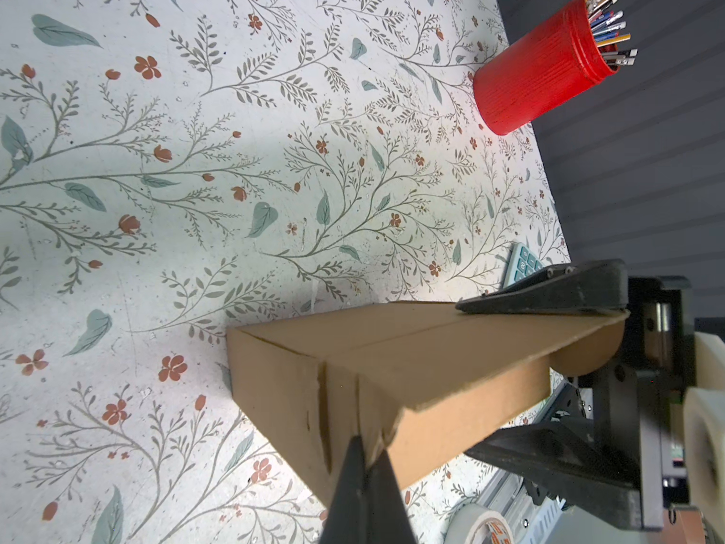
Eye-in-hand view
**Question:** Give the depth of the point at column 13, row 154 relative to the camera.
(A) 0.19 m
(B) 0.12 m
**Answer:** (A) 0.19 m

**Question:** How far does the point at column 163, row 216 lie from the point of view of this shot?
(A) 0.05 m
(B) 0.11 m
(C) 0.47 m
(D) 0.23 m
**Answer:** (D) 0.23 m

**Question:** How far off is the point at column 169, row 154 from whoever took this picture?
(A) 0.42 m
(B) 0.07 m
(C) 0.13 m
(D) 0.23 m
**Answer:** (D) 0.23 m

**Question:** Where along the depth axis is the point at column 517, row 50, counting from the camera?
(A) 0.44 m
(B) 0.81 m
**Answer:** (A) 0.44 m

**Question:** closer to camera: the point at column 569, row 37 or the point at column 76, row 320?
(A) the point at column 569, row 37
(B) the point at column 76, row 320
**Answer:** (B) the point at column 76, row 320

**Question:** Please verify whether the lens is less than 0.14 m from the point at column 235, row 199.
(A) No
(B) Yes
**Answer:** (A) No

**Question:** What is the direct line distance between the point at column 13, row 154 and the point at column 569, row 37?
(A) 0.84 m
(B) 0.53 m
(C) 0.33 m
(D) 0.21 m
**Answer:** (B) 0.53 m

